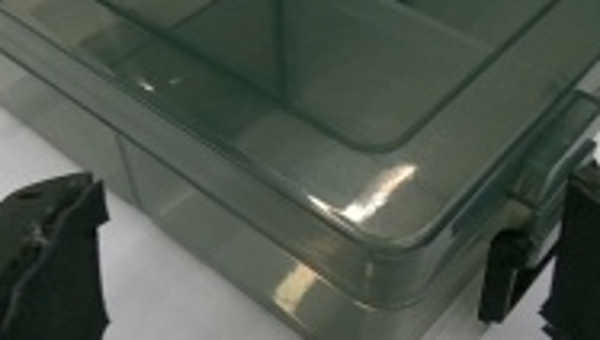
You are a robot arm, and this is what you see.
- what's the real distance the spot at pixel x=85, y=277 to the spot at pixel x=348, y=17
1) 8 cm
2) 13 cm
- 1
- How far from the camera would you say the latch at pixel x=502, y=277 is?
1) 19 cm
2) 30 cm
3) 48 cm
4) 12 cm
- 4
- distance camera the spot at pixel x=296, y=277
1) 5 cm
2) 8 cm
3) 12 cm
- 3
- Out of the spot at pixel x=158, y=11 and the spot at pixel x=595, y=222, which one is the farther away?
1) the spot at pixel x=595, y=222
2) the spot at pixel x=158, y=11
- 2
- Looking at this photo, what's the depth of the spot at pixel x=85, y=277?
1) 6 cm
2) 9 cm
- 2
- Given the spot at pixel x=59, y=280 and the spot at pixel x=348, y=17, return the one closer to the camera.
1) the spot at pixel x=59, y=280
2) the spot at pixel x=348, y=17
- 1
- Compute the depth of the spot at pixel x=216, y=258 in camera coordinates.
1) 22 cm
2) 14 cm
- 2
